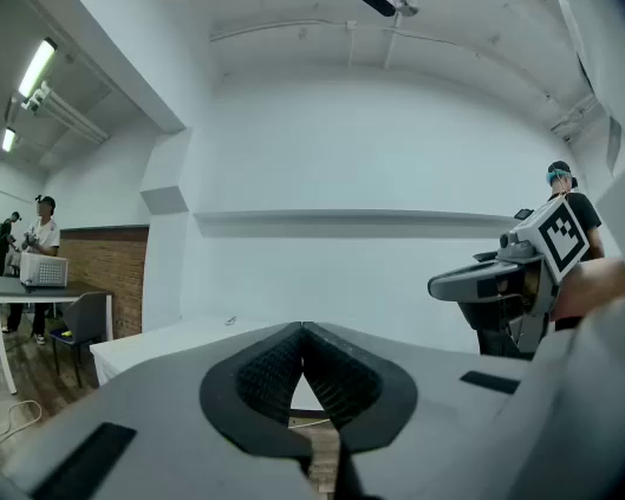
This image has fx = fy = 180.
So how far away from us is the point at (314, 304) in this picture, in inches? 46.7 inches.
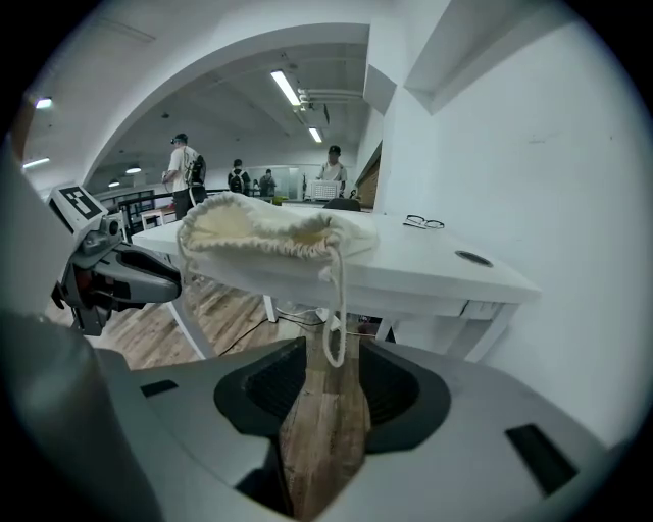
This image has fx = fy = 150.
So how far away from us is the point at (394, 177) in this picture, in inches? 27.0 inches.
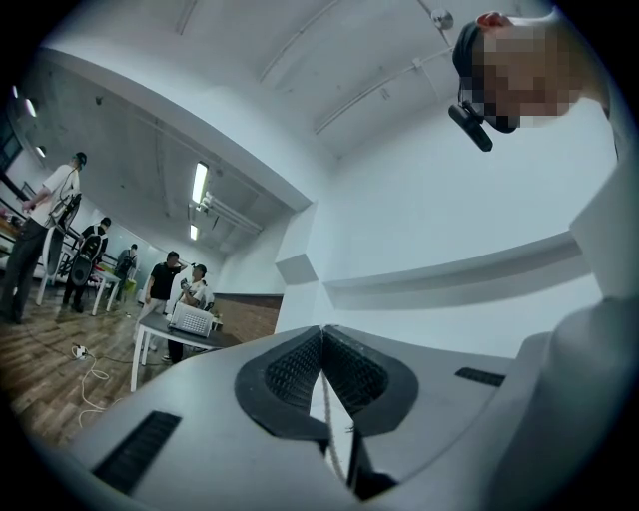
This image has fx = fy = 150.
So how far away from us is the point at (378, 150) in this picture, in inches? 48.8 inches.
